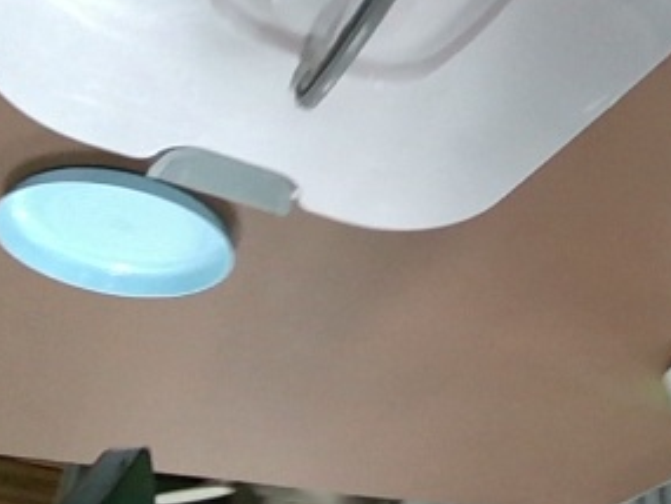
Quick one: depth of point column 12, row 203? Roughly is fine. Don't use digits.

Seventy-four centimetres

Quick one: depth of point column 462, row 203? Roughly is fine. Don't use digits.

Forty-one centimetres

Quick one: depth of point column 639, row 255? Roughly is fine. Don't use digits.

Seventy-four centimetres

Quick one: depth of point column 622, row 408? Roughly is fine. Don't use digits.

One hundred five centimetres

